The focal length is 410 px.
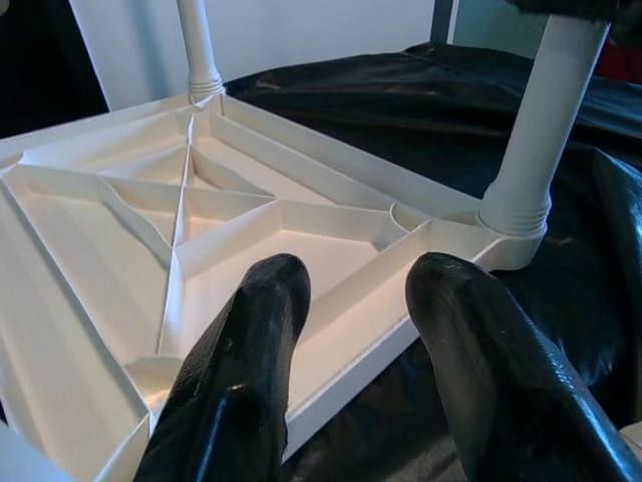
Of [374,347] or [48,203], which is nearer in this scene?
[374,347]

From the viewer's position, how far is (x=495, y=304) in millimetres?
72

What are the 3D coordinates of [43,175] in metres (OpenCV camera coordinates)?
(-0.265, -0.062, 0.382)

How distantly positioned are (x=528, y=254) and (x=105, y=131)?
45.5 cm

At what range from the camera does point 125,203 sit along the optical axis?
344 mm

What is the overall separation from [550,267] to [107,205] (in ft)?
1.26

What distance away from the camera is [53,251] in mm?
316

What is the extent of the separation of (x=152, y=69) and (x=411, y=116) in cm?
42.0

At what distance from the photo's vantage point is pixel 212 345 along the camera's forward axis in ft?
0.22

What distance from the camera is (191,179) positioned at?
0.41m

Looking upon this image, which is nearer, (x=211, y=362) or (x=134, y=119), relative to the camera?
(x=211, y=362)

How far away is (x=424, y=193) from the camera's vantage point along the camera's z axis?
0.36m

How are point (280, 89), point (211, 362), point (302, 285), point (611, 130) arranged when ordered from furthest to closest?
point (280, 89) → point (611, 130) → point (302, 285) → point (211, 362)

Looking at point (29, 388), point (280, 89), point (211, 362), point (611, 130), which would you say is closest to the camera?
point (211, 362)

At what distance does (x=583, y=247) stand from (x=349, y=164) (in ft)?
0.72

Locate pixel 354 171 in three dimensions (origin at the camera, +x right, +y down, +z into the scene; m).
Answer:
(0.030, -0.069, 0.405)

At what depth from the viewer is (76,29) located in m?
0.56

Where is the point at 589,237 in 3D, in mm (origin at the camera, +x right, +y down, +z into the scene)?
(225, -3, 345)

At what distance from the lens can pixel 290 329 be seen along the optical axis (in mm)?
83

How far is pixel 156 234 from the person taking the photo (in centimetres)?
30.8

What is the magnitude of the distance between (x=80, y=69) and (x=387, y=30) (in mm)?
617

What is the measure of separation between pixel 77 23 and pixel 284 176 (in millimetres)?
399
